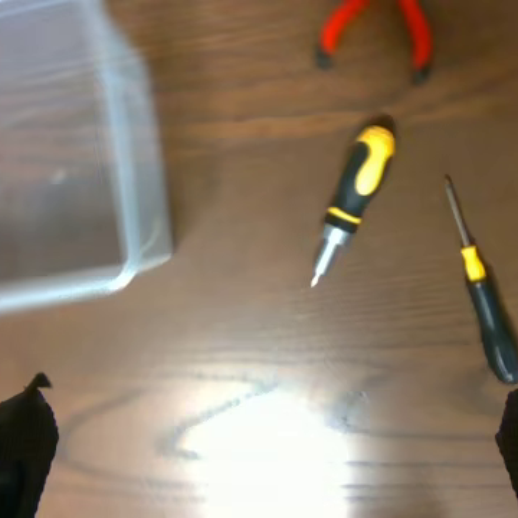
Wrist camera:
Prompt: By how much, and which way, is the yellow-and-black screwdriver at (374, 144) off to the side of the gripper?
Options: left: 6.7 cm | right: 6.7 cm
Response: right: 6.7 cm

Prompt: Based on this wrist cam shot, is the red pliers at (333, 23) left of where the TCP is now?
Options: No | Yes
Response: No

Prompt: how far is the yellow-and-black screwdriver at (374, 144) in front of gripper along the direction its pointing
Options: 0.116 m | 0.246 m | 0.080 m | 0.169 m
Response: 0.246 m

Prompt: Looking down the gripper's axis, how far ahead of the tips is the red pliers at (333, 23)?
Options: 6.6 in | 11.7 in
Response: 11.7 in

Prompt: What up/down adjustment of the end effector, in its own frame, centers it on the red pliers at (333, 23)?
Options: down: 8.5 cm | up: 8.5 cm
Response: up: 8.5 cm

